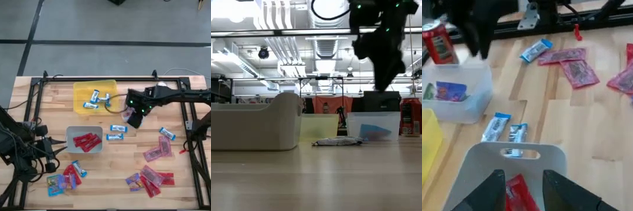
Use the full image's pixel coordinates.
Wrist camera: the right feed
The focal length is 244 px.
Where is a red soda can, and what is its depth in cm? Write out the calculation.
Pixel: (436, 41)
Edges: (427, 49), (450, 39)
Size in the image = √((450 − 427)² + (49 − 39)²) = 25 px
True size ≈ 6.5 cm
Depth = focal length × true size ÷ size in the image = 244 × 6.5 ÷ 25 = 63.4 cm
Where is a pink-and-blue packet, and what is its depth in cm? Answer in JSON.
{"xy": [446, 91], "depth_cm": 55.8}
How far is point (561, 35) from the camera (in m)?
0.655
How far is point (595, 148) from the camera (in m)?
0.389
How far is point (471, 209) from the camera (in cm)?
6.9
